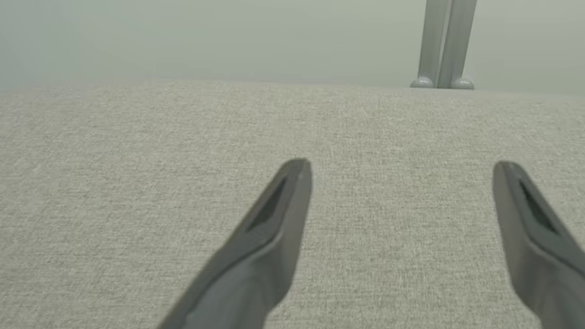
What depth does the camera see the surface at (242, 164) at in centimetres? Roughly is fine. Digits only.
29
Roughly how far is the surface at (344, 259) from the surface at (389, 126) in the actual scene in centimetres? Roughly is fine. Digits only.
14
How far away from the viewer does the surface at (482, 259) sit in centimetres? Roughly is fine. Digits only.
21
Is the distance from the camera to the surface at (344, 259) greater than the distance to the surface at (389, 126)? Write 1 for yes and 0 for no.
0
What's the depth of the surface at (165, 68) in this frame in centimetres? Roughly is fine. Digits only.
73
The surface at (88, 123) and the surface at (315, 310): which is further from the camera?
surface at (88, 123)
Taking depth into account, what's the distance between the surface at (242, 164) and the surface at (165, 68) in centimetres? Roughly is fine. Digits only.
49
